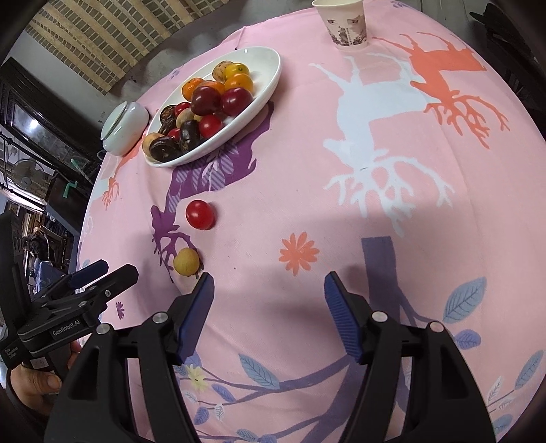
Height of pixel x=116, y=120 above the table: 80 millimeters
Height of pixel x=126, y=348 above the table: 117 millimeters
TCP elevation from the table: 36 millimeters
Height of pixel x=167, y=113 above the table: 25 millimeters
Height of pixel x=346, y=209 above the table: 0 millimeters
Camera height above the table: 159 millimeters
